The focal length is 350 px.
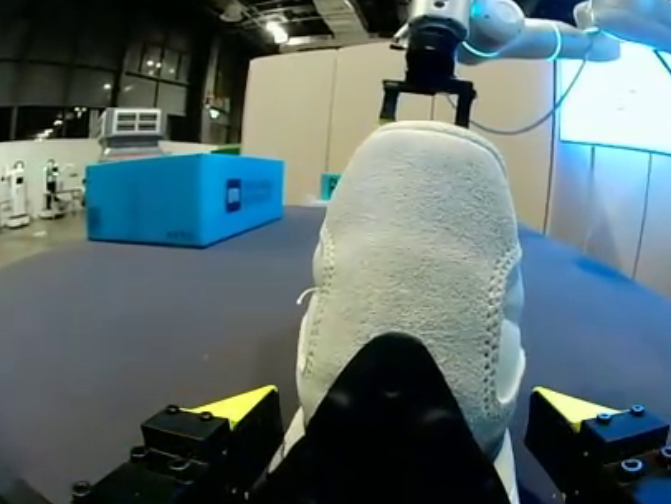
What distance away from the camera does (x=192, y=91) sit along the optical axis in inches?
224.92

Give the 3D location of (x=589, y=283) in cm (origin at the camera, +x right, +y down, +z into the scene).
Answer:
(32.3, 4.0, 36.2)

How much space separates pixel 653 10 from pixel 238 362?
62.3 centimetres

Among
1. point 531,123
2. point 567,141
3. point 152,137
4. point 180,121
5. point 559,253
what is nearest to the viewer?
point 559,253

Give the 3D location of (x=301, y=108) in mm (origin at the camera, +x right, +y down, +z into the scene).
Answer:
(-304, -1128, 2605)

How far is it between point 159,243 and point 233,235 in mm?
139

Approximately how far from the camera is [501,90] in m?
1.916

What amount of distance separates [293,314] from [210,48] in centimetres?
706.9

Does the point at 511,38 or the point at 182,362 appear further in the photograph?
the point at 511,38

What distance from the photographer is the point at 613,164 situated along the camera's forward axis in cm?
170.4

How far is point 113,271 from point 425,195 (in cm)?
43.2

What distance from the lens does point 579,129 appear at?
1.521 meters

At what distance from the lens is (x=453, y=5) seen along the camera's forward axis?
0.401 metres

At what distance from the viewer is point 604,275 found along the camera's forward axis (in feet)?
1.304

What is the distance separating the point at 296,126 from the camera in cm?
264.7

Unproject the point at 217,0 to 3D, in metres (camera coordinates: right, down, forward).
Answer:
(-2.283, -4.225, 4.627)

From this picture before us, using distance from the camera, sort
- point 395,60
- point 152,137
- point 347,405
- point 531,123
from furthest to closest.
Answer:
point 152,137, point 395,60, point 531,123, point 347,405

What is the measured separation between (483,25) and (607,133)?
1.561 metres

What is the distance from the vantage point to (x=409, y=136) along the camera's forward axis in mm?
74

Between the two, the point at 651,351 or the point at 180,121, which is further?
the point at 180,121

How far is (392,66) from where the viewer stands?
225.6 cm

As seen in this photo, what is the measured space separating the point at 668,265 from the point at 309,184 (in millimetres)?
2816

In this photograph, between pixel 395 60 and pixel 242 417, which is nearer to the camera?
pixel 242 417
